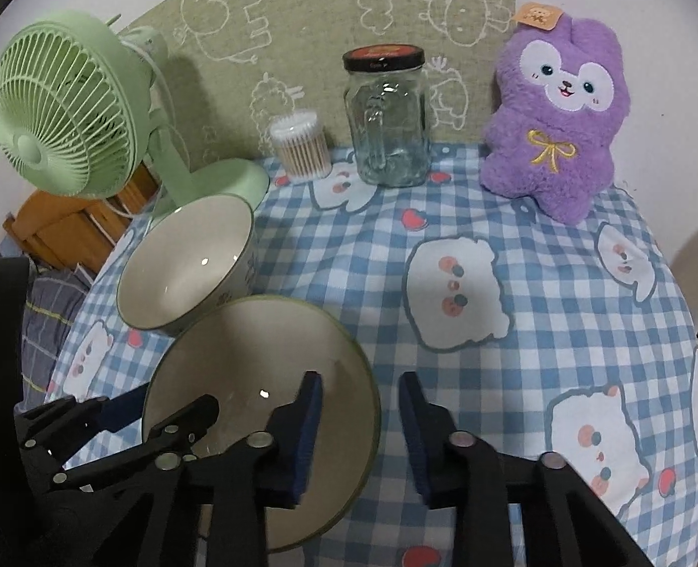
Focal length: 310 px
In the comparison between the spot at pixel <465, 305> and the spot at pixel <226, 540>, the closer to the camera is the spot at pixel <226, 540>.
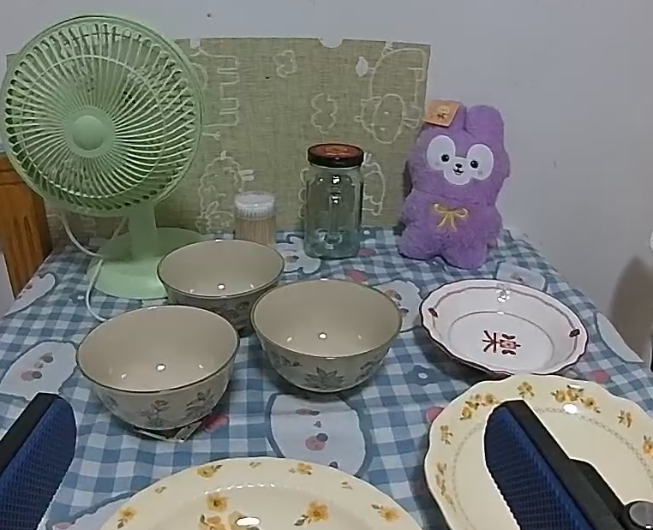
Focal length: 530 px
In the comparison between the spot at pixel <330, 49> and the spot at pixel <206, 286>, the closer to the camera is the spot at pixel <206, 286>.
